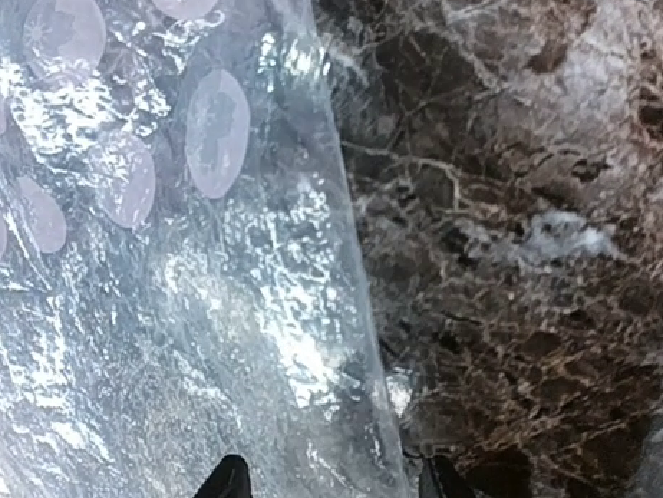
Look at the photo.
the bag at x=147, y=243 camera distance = 13.0 cm
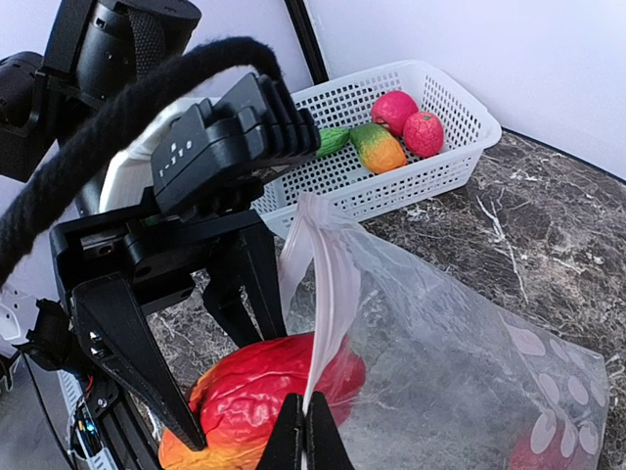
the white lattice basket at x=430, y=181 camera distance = 40.1 cm
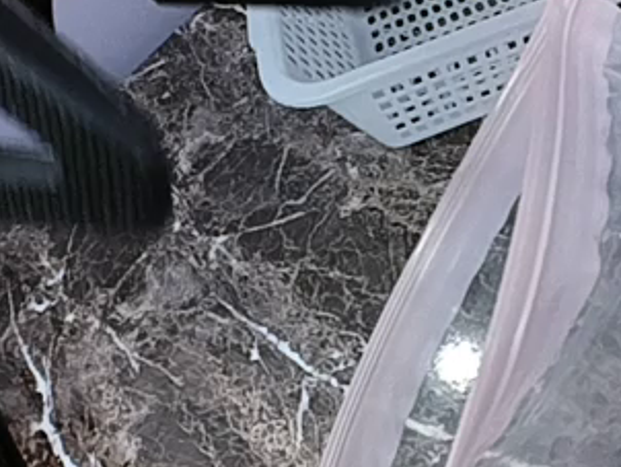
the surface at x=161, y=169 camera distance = 8.6 cm
